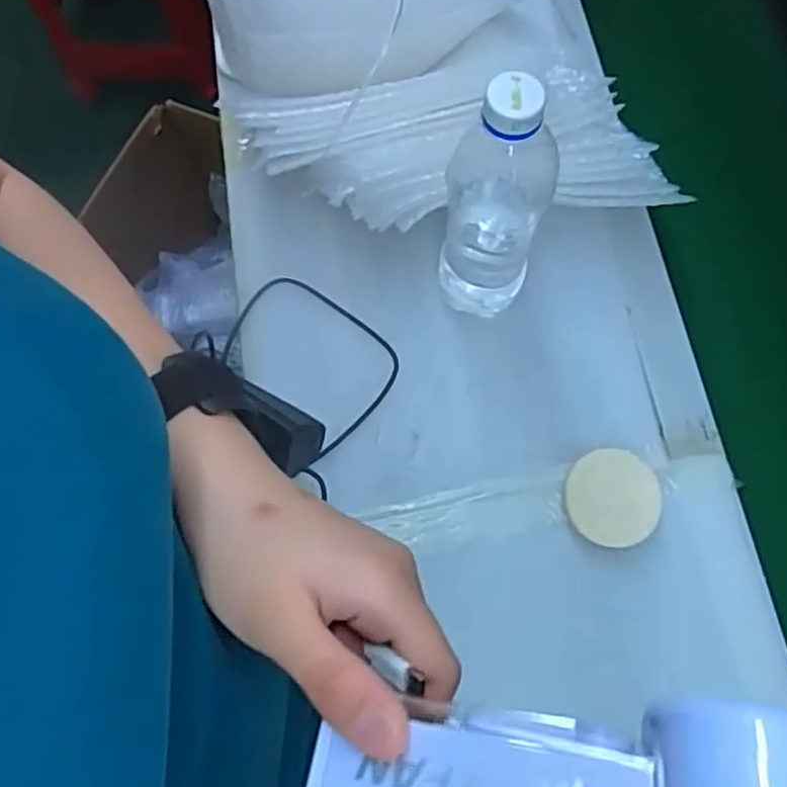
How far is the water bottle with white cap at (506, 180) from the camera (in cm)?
45.5
